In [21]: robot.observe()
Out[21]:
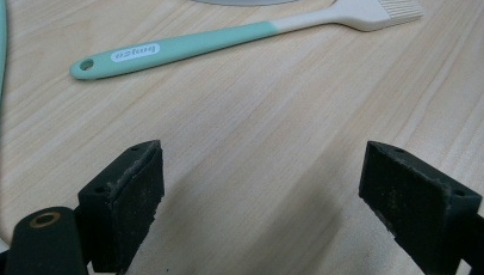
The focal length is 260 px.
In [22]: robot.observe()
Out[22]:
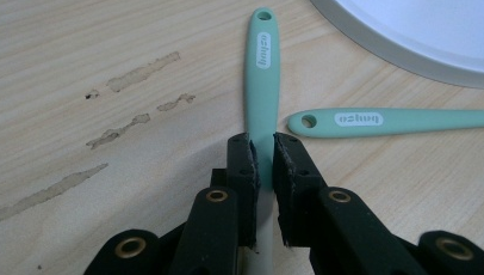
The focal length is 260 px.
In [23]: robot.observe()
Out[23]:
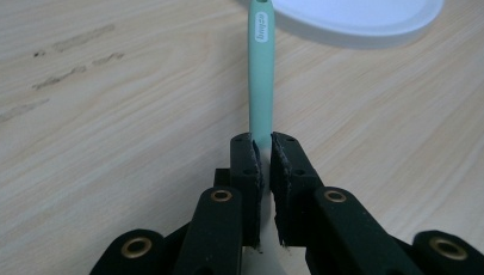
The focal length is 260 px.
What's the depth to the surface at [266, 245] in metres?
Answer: 0.097 m
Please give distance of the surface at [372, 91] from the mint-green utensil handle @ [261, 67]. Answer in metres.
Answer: 0.113 m
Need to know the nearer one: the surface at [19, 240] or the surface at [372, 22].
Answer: The surface at [19, 240]
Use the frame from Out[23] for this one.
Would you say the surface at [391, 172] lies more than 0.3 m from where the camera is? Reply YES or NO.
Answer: NO
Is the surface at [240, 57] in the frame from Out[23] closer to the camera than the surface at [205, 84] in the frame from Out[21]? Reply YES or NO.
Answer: NO
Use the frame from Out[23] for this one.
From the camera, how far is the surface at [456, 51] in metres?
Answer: 0.210 m
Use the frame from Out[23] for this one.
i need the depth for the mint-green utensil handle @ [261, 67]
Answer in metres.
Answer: 0.096 m
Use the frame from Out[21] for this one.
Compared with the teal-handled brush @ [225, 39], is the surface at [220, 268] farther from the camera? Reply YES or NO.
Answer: NO
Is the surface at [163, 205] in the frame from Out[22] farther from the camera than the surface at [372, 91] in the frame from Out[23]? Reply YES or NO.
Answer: NO
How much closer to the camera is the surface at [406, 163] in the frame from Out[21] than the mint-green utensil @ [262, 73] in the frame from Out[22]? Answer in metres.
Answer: 0.048 m
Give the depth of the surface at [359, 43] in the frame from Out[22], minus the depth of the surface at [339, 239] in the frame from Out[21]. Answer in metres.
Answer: 0.045 m
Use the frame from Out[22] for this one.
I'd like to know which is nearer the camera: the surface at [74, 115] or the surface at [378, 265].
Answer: The surface at [378, 265]
